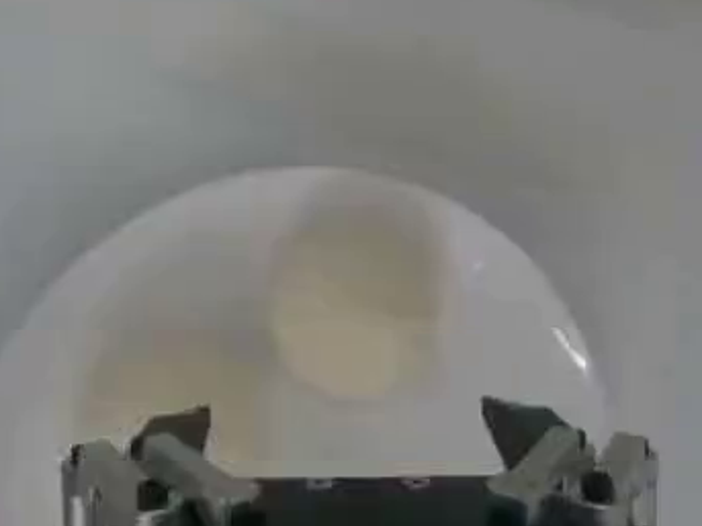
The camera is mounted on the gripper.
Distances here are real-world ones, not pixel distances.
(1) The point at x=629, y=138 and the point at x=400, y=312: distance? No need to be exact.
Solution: About 0.18 meters
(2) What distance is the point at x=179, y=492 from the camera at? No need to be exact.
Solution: About 0.13 meters
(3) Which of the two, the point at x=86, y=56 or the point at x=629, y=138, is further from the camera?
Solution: The point at x=629, y=138
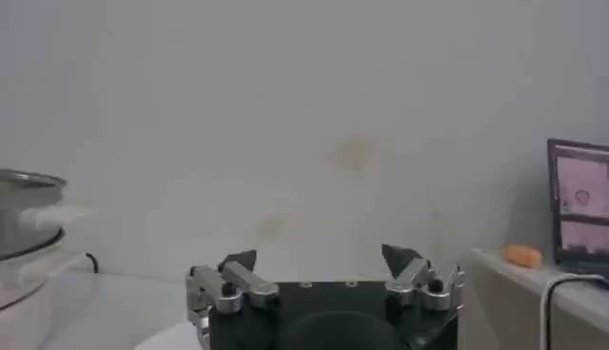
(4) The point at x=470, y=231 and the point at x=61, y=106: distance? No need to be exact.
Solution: About 0.92 meters
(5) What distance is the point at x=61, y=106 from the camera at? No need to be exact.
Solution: About 0.64 meters
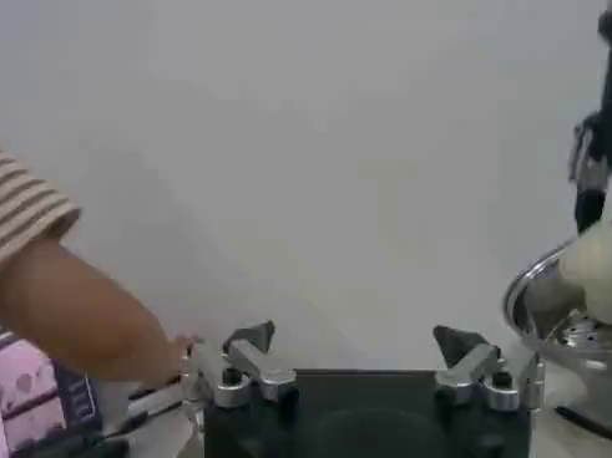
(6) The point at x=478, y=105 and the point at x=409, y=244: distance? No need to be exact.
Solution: About 0.24 meters
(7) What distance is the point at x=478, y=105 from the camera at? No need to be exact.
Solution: About 0.61 meters
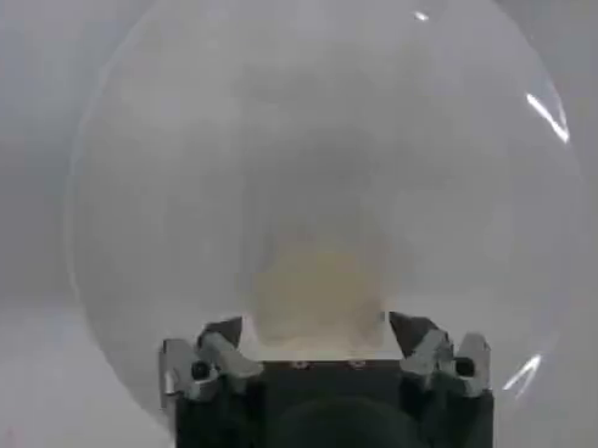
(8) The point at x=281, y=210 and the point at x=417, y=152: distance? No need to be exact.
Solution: About 0.09 meters
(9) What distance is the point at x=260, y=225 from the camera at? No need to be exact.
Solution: About 0.23 meters
